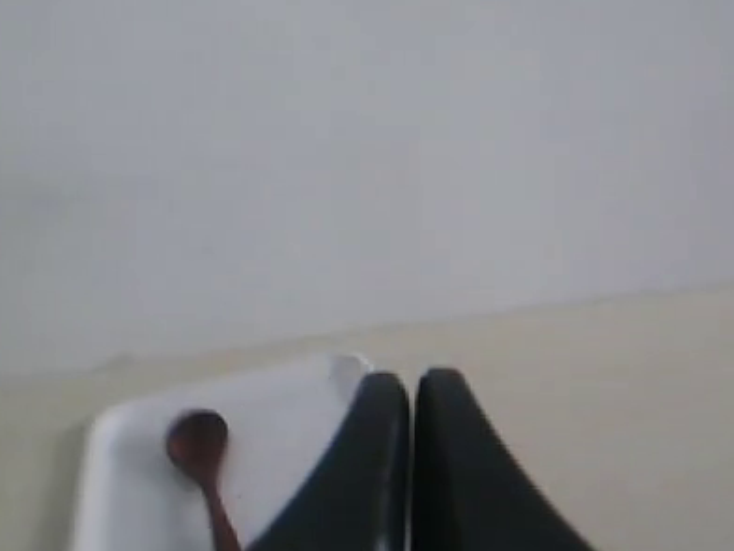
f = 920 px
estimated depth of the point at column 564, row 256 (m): 0.71
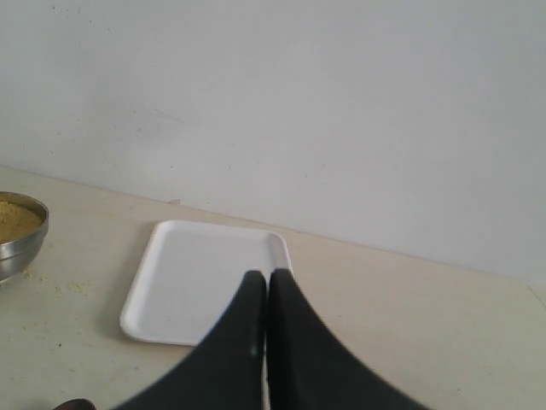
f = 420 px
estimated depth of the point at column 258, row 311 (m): 0.09
